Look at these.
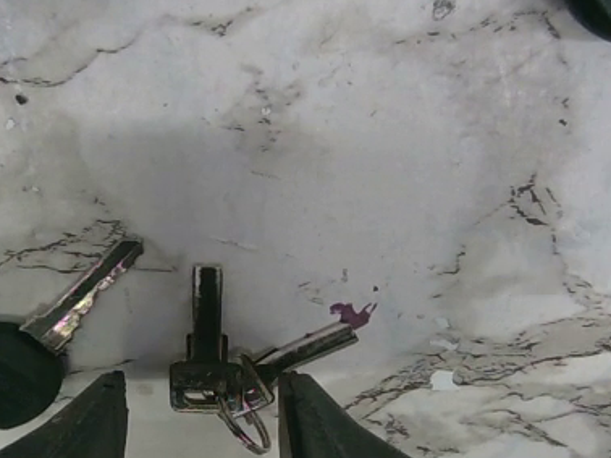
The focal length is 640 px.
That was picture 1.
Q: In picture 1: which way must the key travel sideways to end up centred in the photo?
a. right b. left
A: a
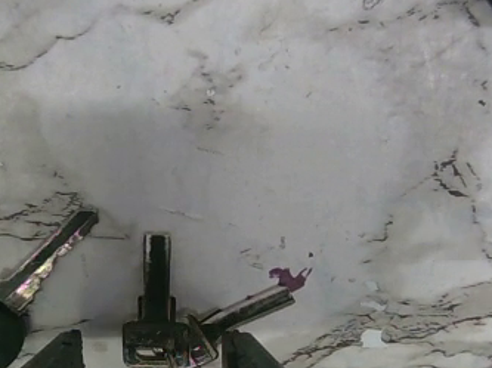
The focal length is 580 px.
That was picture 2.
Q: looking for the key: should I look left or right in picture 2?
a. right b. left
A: b
